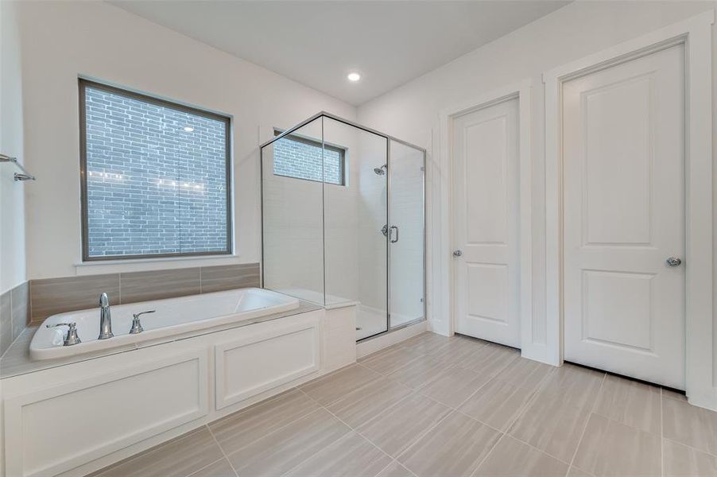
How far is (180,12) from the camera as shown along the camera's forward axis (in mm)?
2195

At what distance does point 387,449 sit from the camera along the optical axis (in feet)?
4.51

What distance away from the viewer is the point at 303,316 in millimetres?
2064

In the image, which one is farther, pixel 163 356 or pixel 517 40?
pixel 517 40

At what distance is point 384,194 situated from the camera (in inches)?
119

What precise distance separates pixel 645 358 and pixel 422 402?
1584mm

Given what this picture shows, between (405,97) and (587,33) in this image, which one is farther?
(405,97)

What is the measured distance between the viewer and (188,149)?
101 inches

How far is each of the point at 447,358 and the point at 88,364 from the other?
7.59 feet

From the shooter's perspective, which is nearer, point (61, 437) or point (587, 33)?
point (61, 437)

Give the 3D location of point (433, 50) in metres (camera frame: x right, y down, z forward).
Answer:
(0.72, -1.79, 2.69)

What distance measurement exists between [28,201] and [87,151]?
0.50m

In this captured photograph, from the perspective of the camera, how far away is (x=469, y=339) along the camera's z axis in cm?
282

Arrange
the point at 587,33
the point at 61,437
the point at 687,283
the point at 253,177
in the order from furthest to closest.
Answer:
the point at 253,177
the point at 587,33
the point at 687,283
the point at 61,437

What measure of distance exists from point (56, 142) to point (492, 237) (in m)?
3.47

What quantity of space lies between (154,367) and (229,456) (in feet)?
1.88

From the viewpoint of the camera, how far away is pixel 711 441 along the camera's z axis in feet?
4.58

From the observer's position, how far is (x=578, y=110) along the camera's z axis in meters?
2.17

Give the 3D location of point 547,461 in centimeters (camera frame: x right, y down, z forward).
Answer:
(86, 102, 129)

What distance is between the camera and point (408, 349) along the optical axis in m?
2.60

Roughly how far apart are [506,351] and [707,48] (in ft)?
7.89

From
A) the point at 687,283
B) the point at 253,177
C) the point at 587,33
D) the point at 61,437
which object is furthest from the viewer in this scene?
the point at 253,177

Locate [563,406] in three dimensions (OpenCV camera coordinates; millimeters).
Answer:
(1238, 1013, 1700)
